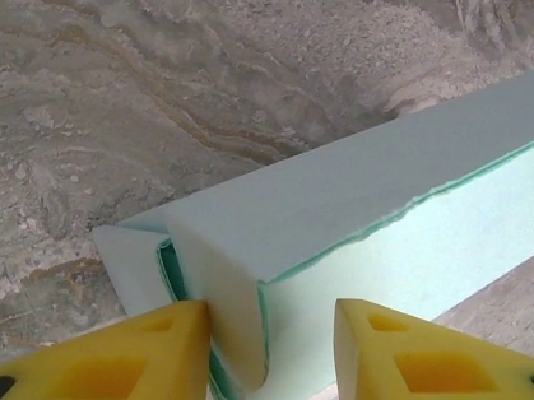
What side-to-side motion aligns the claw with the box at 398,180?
2.8 cm to the right.

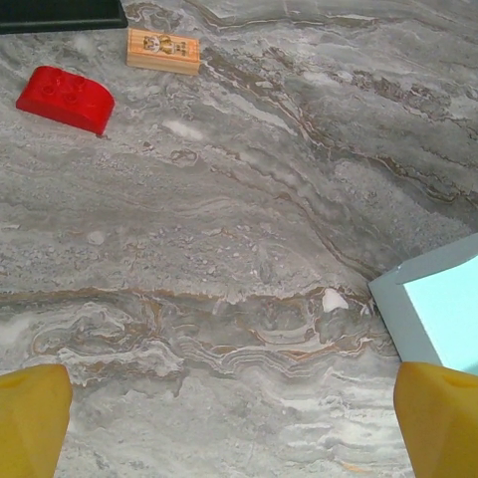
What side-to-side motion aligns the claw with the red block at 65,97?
11.9 cm to the left.

